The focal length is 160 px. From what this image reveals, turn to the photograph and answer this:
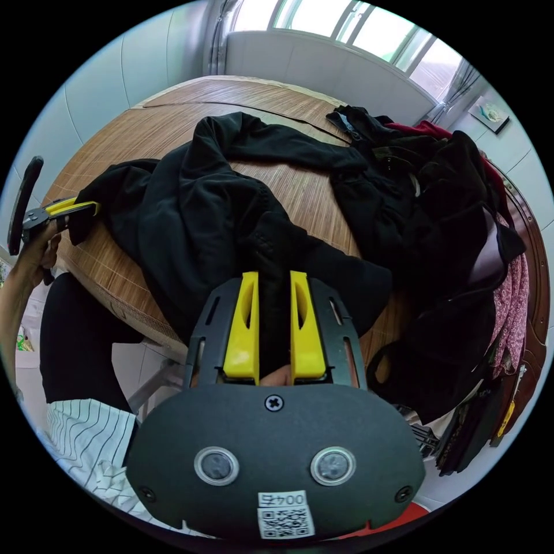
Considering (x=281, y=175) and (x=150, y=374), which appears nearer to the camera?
(x=281, y=175)

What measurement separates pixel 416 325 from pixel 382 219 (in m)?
0.222

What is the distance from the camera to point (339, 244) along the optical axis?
0.298 meters

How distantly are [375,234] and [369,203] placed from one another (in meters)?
0.094

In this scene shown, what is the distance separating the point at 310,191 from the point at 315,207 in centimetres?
4.5

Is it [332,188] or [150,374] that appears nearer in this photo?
[332,188]

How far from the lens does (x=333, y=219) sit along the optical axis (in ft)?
1.026

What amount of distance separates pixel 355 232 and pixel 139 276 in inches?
16.21

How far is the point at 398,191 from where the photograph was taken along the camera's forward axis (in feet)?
1.090

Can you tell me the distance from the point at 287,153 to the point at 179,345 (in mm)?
450

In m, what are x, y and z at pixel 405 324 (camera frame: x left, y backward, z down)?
(-0.285, -0.284, 0.093)

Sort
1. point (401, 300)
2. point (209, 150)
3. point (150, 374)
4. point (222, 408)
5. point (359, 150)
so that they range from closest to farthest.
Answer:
point (222, 408) → point (209, 150) → point (401, 300) → point (359, 150) → point (150, 374)

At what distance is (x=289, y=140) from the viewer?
327mm

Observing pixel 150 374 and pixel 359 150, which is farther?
pixel 150 374

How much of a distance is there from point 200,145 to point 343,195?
308mm

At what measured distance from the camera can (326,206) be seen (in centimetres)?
31.8

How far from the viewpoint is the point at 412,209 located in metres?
0.312

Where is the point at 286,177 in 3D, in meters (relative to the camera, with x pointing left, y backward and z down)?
(-0.019, -0.316, -0.233)

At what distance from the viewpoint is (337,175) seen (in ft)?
1.114

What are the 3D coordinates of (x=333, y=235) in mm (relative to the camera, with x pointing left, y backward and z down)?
(-110, -300, -92)

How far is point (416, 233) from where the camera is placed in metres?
0.236

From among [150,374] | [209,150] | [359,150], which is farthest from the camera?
[150,374]

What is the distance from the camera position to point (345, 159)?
0.345 meters
